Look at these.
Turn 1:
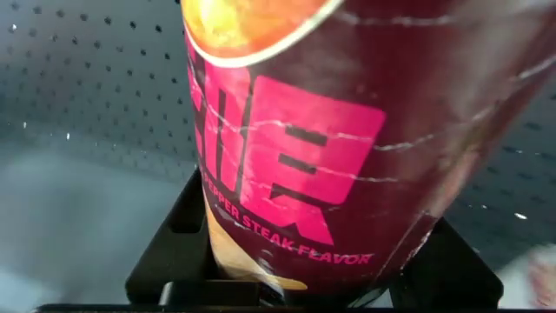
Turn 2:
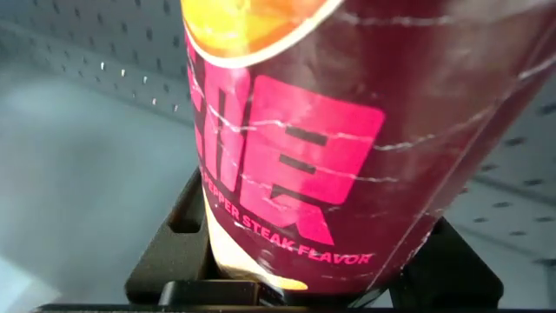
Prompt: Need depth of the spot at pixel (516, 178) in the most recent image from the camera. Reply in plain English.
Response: Roughly 223 millimetres from the viewpoint.

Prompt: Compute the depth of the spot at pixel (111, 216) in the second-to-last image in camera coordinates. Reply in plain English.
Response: Depth: 392 millimetres.

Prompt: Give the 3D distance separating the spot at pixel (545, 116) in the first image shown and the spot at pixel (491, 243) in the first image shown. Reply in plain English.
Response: About 189 millimetres.

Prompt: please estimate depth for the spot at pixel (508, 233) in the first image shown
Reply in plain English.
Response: It's 334 millimetres away.

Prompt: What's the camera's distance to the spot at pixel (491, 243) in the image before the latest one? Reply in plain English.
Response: It's about 353 millimetres away.

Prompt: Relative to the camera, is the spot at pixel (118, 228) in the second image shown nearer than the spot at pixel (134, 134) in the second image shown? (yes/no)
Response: Yes.

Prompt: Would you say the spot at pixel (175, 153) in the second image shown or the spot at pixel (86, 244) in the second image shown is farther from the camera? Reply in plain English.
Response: I'd go with the spot at pixel (175, 153) in the second image shown.

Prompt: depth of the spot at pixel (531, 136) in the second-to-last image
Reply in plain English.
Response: The spot at pixel (531, 136) in the second-to-last image sits about 251 millimetres away.

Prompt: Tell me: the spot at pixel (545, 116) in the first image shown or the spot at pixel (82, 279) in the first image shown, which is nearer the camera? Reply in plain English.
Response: The spot at pixel (545, 116) in the first image shown, by the look of it.

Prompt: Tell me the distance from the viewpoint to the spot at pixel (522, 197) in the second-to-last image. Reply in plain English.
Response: The camera is 296 millimetres from the spot at pixel (522, 197) in the second-to-last image.

